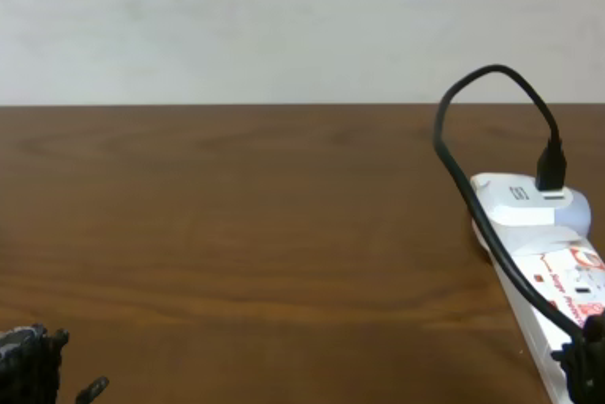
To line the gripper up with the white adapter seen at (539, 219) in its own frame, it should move 0.150 m right and 0.087 m down.
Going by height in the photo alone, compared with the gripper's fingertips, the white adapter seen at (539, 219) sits higher.
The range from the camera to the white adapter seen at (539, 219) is 0.331 m.
